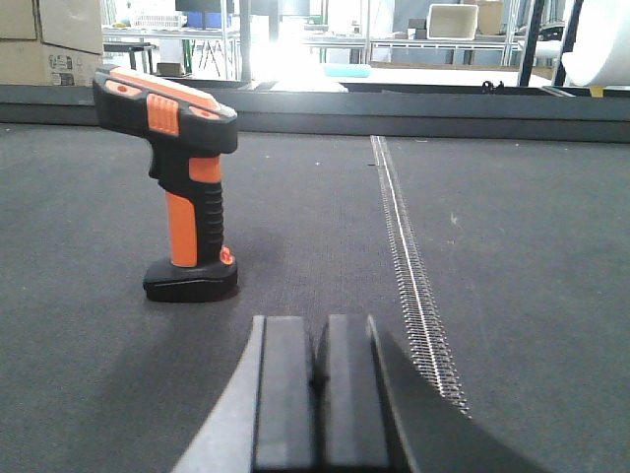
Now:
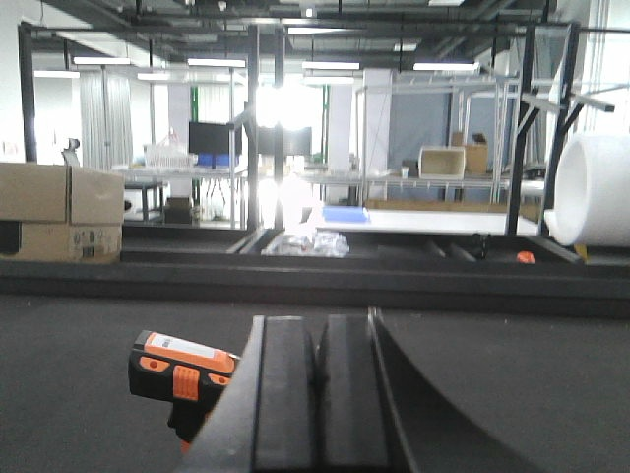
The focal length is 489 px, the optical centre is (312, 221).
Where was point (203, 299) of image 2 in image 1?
hidden
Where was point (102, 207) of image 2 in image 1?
[78, 29]
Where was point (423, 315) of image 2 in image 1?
[429, 140]
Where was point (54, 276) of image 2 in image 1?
[32, 101]
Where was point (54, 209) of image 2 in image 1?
[23, 24]
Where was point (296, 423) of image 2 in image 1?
on the gripper
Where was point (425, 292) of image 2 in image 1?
[433, 116]
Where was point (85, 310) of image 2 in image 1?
[68, 134]
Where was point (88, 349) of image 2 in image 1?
[72, 162]
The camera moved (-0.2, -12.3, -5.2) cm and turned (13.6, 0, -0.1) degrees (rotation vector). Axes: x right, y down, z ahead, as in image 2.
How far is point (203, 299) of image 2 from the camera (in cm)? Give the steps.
Same point in image 1: hidden, so can't triangulate
Estimated depth ≈ 107.8 cm
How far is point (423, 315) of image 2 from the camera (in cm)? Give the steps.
Same point in image 1: (429, 140)
Lens distortion: small
Without the rotation = (429, 140) rotated by (-13.6, 0, 0.1) degrees = (428, 257)
Parallax in y = 257 - 315 = -58 px
Pixels from centre = 257 - 221 = 36 px
Depth = (focal length · move down - pixels from centre · move ahead) / parallax = (489 · (-12.3) - 36 · (-5.2)) / (-58) = (-6014.7 - (-187.2)) / (-58) = -5827.5 / (-58) = 100.5 cm
